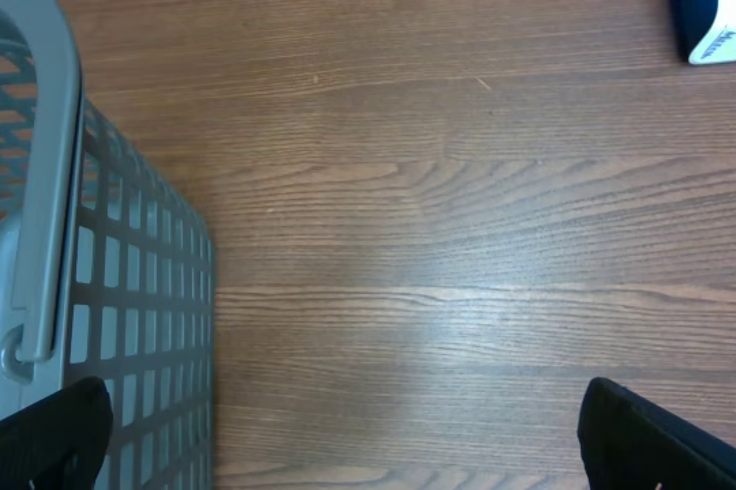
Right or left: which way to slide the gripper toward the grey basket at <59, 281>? left
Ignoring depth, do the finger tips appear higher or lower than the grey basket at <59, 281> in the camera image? lower
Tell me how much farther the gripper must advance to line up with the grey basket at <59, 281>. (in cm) 6.9
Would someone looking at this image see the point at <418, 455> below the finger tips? yes
